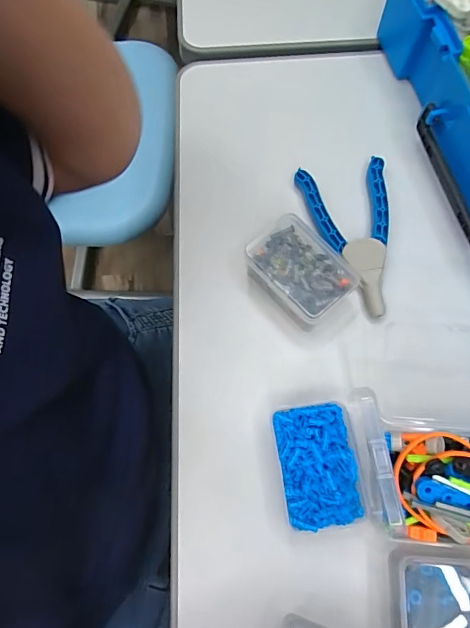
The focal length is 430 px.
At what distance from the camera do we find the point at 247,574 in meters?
0.27

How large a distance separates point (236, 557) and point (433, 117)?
0.34m

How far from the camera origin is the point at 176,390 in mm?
307

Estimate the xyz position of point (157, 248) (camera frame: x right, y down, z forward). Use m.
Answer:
(-0.184, -0.155, 1.019)

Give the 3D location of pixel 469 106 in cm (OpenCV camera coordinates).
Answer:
(16.8, -14.9, 30.8)

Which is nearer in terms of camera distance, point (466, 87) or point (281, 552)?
point (281, 552)

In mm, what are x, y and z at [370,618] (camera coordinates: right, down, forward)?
(83, 185, 261)

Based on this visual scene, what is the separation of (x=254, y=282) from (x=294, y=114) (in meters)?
0.21

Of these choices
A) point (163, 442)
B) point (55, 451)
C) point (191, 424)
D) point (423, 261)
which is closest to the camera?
point (55, 451)

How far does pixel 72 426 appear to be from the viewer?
29.2cm

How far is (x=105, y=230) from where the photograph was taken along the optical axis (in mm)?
671

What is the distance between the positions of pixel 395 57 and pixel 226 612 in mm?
457

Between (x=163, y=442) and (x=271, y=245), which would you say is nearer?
(x=271, y=245)

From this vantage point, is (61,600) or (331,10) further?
(331,10)

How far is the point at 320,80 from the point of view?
0.40 metres

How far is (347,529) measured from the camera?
279 mm

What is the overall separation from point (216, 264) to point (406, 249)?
15.6 centimetres

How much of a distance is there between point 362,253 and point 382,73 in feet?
0.63

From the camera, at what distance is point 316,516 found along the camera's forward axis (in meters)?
0.25

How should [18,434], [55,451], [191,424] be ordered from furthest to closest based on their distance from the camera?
[191,424] > [55,451] > [18,434]

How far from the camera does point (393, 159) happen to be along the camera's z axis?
37.4cm

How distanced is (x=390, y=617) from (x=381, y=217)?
267 millimetres

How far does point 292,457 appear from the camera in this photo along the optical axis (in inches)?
10.55
